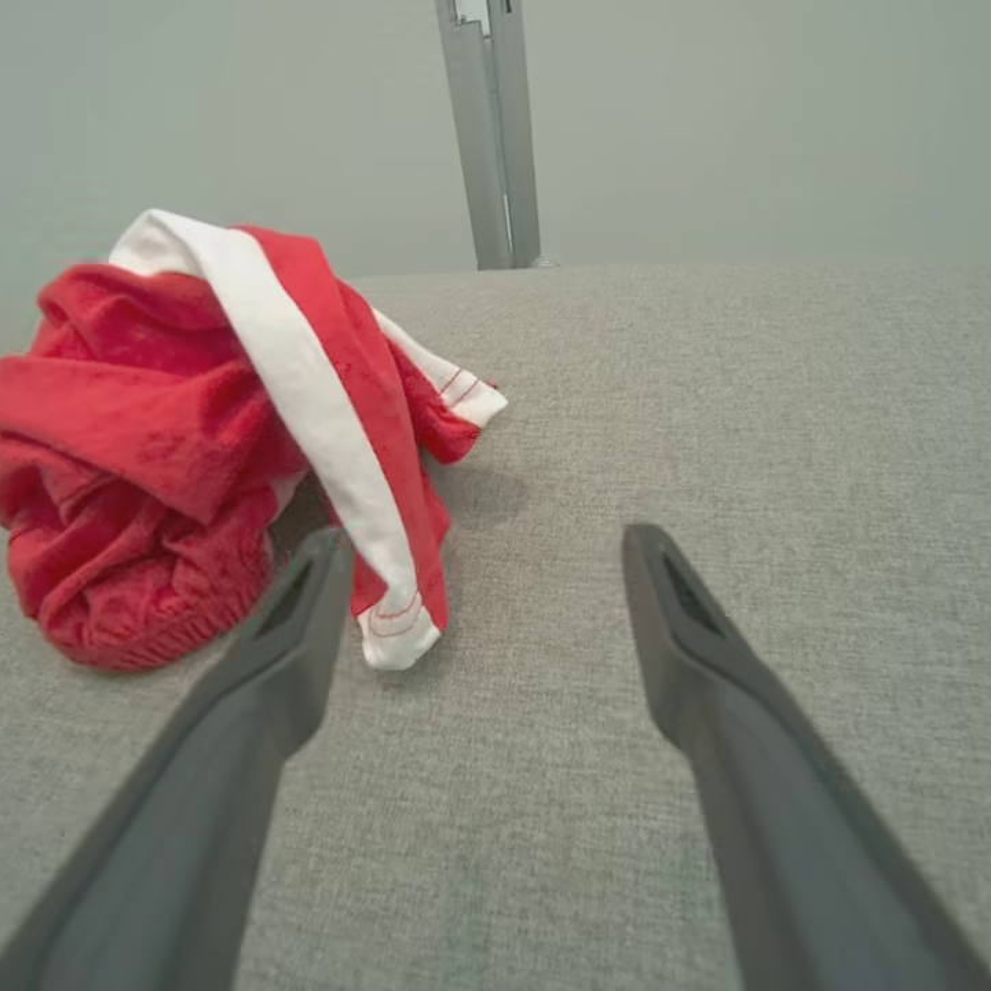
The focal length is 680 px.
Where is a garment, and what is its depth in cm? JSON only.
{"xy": [132, 454], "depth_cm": 17.2}
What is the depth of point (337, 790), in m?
0.168
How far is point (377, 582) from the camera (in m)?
0.170
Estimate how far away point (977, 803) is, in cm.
14.3
